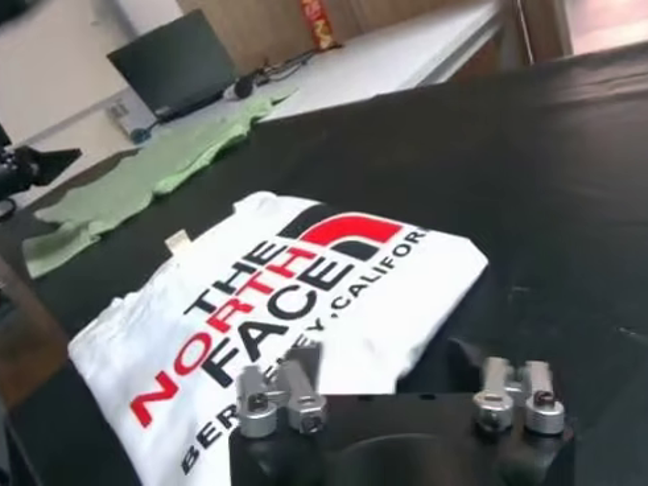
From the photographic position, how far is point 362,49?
1.094m

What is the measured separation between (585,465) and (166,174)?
0.836 m

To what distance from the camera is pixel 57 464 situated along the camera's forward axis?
31.3 centimetres

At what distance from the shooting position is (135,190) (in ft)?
2.904

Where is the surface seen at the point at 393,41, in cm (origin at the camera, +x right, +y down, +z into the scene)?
(16.6, -47.3, 101.6)

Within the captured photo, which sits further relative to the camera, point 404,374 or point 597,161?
point 597,161

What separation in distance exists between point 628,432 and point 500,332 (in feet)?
0.252

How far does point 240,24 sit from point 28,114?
1052 mm

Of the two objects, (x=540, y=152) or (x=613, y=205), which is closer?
(x=613, y=205)

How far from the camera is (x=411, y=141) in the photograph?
1.580 ft

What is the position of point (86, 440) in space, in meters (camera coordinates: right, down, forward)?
(-0.167, 0.139, 0.319)

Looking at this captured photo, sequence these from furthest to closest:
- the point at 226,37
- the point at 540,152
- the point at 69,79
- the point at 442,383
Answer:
the point at 69,79
the point at 226,37
the point at 540,152
the point at 442,383

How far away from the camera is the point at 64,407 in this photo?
1.216ft

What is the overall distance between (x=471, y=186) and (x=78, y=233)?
0.726 metres

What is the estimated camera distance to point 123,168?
114.1 centimetres

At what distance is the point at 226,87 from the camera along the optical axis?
1.478 meters

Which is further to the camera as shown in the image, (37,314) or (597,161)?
(37,314)

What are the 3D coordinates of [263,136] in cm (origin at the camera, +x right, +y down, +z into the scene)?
(-10.7, -19.1, 80.0)

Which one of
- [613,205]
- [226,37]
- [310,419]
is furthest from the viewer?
[226,37]

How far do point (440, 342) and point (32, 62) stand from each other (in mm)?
2273

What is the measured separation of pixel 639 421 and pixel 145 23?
229.2 centimetres

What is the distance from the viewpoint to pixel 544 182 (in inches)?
12.19

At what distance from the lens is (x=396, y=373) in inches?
9.46
